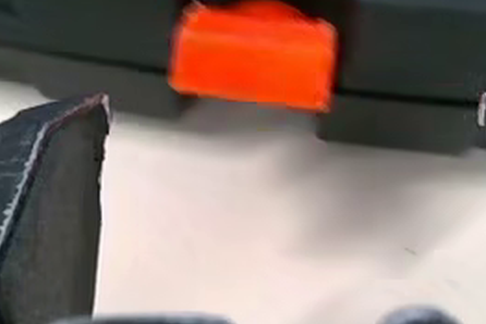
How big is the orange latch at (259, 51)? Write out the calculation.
True size ≈ 3.3 cm
Opposite edges: (175, 40), (336, 61)
Apparent size = √((336 - 175)² + (61 - 40)²) = 162 px
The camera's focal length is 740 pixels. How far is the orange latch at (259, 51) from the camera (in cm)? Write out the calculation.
Depth = focal length · true size / apparent size = 740 · 3.3 / 162 = 15.1 cm
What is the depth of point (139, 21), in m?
0.162
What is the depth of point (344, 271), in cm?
18.3
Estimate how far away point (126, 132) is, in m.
0.205
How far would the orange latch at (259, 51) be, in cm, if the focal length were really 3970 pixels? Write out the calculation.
Depth = focal length · true size / apparent size = 3970 · 3.3 / 162 = 80.9 cm
